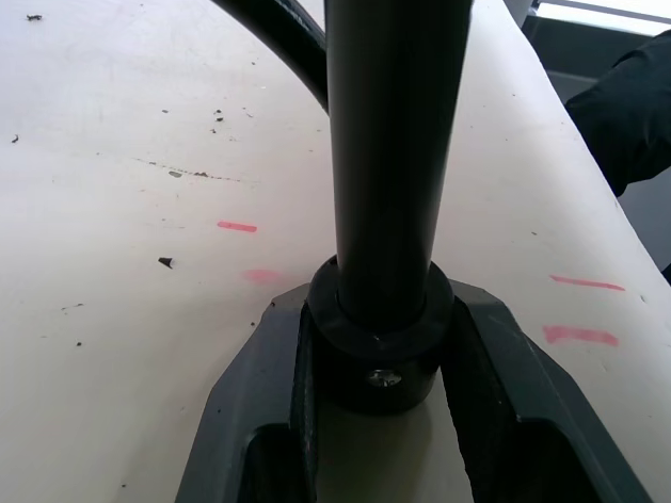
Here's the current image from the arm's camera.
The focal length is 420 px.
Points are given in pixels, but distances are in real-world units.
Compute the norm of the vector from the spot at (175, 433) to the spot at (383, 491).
4.3 cm

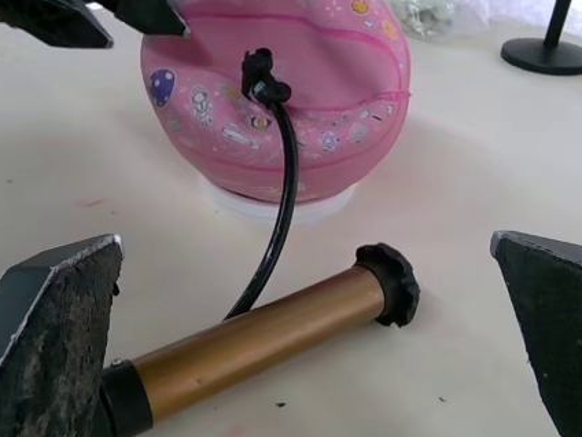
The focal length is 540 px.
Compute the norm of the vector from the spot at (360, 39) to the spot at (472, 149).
18.5 cm

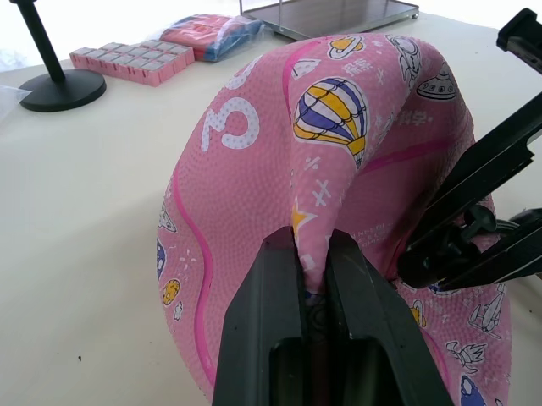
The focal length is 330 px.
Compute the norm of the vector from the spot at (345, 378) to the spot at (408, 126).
9.0 cm

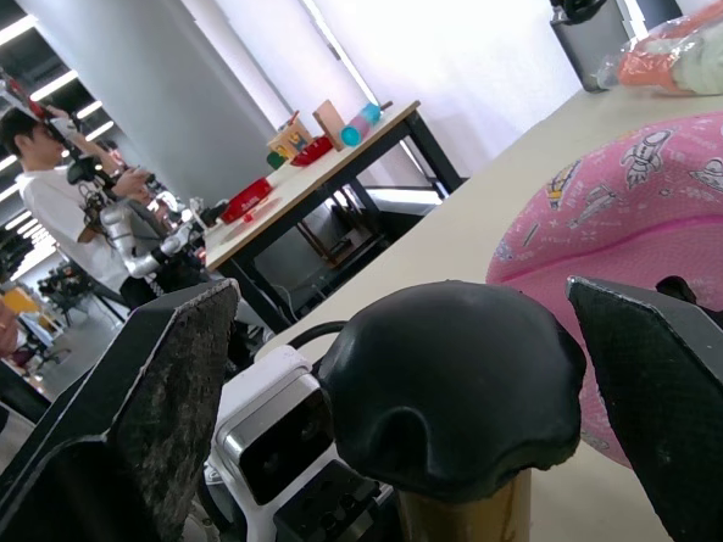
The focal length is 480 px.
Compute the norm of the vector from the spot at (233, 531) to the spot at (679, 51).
60.4 cm

